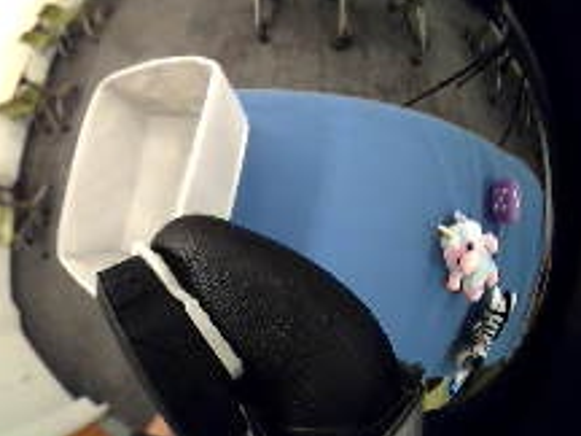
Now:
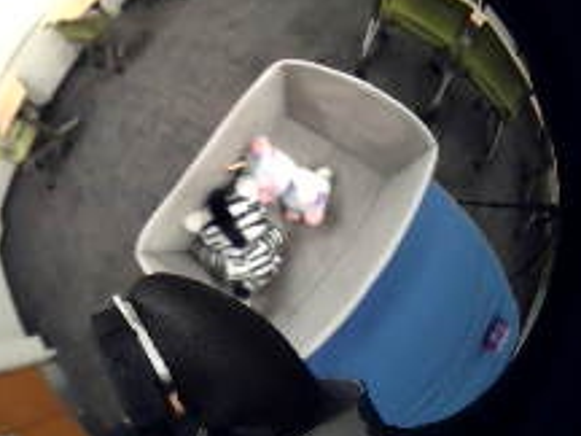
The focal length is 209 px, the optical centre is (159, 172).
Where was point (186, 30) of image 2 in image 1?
[108, 70]
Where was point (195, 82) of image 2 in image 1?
hidden
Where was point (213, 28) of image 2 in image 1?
[128, 58]
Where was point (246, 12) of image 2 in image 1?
[150, 31]
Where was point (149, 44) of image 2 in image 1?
[81, 95]
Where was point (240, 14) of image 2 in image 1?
[147, 36]
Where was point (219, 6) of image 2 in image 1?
[127, 37]
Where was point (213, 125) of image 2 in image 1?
hidden
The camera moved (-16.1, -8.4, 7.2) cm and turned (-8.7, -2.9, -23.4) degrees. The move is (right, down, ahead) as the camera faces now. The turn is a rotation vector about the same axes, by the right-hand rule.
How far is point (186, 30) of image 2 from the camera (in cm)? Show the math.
In image 1: (108, 70)
Lens distortion: too large to triangulate
Estimated depth ≈ 159.9 cm
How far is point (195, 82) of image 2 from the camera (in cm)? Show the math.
In image 1: hidden, so can't triangulate
Estimated depth ≈ 138.7 cm
